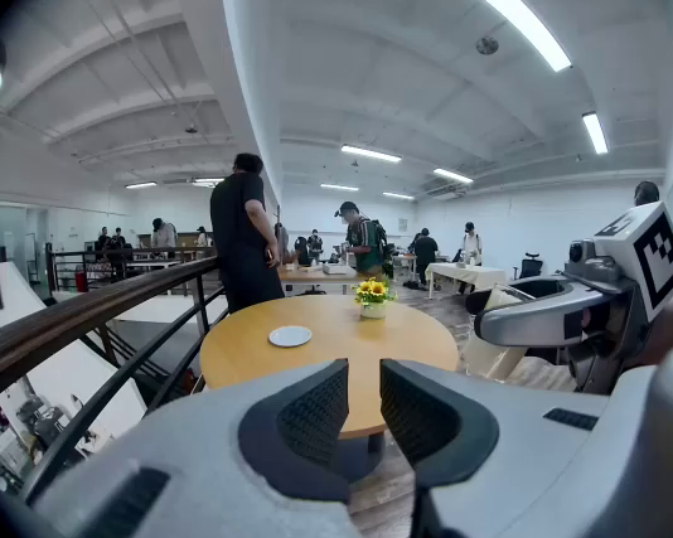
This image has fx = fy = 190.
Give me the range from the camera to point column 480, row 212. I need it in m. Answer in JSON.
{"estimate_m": 4.57}
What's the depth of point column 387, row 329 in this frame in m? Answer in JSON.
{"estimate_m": 0.73}
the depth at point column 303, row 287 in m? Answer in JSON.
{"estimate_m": 3.73}
